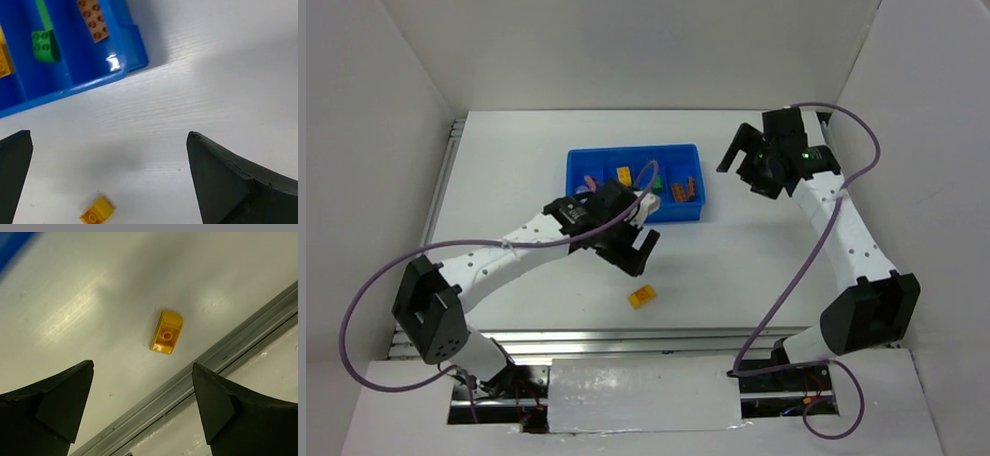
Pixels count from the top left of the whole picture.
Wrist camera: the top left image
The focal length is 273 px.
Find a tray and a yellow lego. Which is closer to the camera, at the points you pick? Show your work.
Tray: pixel (30, 102), depth: about 34.9 cm
Yellow lego: pixel (98, 212), depth: about 43.1 cm
Comparison: 34.9 < 43.1
Closer to the camera: tray
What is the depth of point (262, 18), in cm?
29.3
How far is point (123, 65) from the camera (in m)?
0.28
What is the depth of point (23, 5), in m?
0.41
